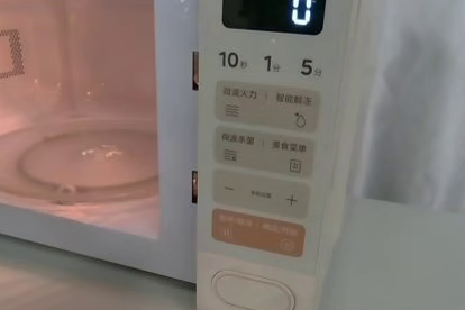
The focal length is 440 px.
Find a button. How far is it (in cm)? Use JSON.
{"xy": [240, 290], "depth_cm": 29.3}
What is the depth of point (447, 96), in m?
0.540
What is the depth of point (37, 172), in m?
0.427
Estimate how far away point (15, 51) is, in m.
0.523
